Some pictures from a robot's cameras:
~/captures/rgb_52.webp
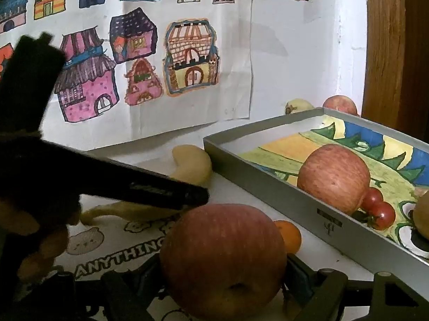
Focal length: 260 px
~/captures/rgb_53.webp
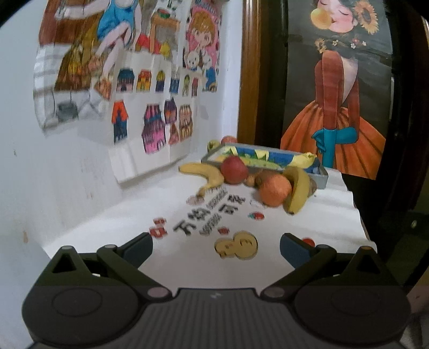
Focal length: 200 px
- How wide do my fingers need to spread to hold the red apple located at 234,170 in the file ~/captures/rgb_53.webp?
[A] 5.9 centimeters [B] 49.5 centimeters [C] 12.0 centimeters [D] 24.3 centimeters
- A
